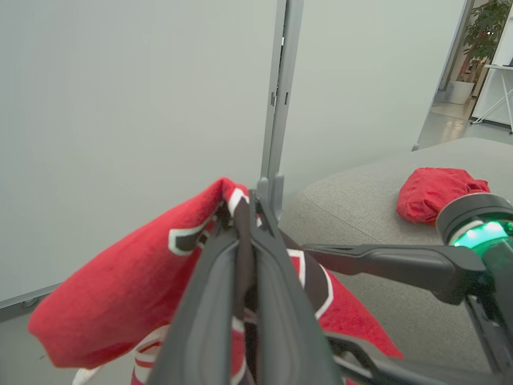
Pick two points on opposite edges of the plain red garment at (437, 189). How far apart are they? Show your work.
Real size: about 13.1 cm
Edges: (398, 213), (466, 172)
Size in pixels = sqrt((466 - 398)^2 + (213 - 172)^2) = 79 px
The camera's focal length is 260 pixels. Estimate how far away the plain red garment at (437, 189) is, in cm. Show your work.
Depth = focal length * real size / size in pixels = 260 * 13.1 / 79 = 43.1 cm
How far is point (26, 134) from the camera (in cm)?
50.2
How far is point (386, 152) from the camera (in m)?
1.211
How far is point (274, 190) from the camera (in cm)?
93.9
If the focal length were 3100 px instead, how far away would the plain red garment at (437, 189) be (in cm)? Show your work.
Depth = focal length * real size / size in pixels = 3100 * 13.1 / 79 = 514.1 cm
